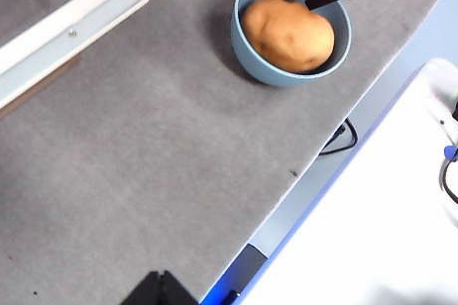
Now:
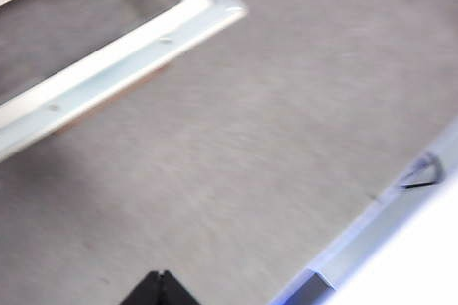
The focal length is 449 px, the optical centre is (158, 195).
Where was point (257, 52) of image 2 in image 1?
[168, 39]
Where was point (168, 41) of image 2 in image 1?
[74, 33]
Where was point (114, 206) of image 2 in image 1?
[36, 213]
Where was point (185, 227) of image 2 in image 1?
[114, 225]
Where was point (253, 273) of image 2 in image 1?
[187, 263]
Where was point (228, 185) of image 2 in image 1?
[153, 177]
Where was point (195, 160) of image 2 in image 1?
[117, 156]
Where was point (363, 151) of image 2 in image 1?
[280, 128]
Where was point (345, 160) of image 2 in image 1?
[264, 140]
